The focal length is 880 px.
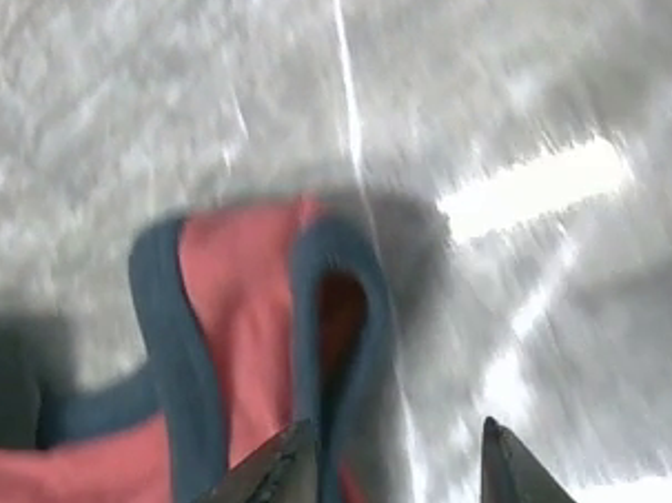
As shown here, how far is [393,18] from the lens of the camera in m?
0.20

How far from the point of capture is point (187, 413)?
23.0 cm

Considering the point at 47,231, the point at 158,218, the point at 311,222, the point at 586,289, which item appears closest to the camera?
the point at 586,289

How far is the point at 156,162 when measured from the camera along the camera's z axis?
0.24m

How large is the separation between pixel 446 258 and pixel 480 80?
0.131 ft

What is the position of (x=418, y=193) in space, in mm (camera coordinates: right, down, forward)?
(19, -13, 201)

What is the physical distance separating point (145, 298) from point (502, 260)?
0.305ft

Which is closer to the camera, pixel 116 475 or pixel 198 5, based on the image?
pixel 198 5

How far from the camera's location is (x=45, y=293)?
0.27m

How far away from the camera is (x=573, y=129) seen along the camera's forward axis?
180 millimetres

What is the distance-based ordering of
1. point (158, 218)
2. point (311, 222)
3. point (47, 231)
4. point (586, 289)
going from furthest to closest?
1. point (47, 231)
2. point (158, 218)
3. point (311, 222)
4. point (586, 289)

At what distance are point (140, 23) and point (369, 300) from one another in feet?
0.31

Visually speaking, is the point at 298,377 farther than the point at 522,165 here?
Yes

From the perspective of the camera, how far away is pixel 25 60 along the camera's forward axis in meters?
0.26

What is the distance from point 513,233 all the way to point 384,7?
0.06m

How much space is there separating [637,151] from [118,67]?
0.448 feet

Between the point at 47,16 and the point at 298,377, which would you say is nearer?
the point at 298,377

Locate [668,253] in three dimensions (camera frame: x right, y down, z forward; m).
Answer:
(0.068, 0.000, 0.174)

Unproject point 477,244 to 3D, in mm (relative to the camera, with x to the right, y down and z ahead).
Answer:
(32, -1, 196)

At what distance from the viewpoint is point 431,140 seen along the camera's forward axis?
0.20 meters

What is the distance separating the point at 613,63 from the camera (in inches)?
6.85

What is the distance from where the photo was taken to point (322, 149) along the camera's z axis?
0.695 ft

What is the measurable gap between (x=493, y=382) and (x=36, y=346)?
0.489 feet
